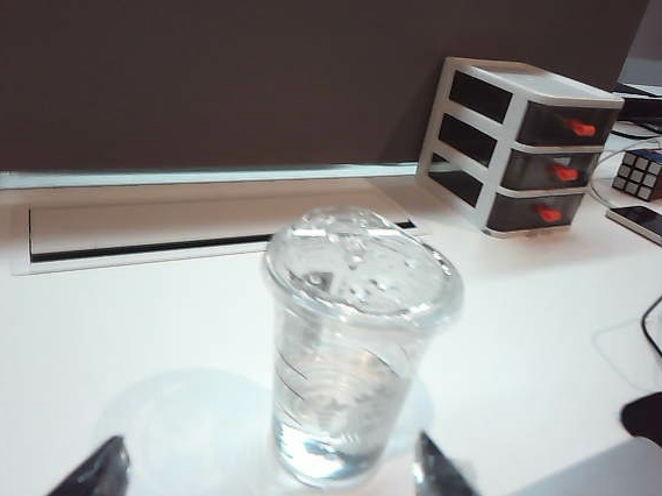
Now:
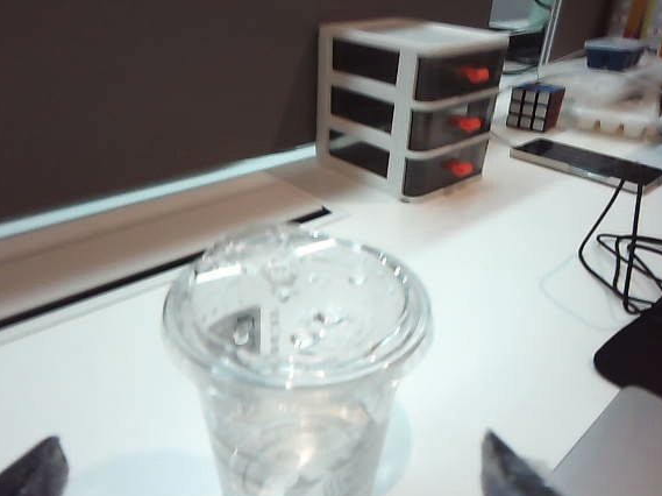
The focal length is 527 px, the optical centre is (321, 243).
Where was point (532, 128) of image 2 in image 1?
[637, 195]
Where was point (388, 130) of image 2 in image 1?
[485, 164]
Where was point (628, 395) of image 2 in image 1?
[636, 443]
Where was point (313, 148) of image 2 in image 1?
[414, 167]
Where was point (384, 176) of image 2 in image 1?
[472, 205]
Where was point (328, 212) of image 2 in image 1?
[413, 226]
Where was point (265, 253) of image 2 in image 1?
[347, 230]
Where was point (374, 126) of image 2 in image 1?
[473, 157]
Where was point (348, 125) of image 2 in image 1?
[451, 152]
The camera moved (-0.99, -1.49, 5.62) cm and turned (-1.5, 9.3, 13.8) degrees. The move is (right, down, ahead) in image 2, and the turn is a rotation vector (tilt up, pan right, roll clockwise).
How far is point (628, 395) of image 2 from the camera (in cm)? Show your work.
In image 1: (636, 443)
Lens distortion: small
With the camera's turn undone = (636, 443) rotated by (1.5, -9.3, -13.8) degrees = (561, 348)
Parallax in x = 561 - 628 = -67 px
Pixels from centre = 561 - 321 = 240 px
Depth = (focal length × move right - pixels from centre × move ahead) / parallax = (527 × (-0.99) - 240 × 5.62) / (-67) = (-521.73 - 1348.8) / (-67) = -1870.53 / (-67) = 27.9 cm
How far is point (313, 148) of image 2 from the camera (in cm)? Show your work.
In image 1: (414, 167)
Lens distortion: small
With the camera's turn undone = (414, 167) rotated by (1.5, -9.3, -13.8) degrees = (306, 144)
Parallax in x = 306 - 313 = -7 px, too small to triangulate
Depth ≈ 64.6 cm
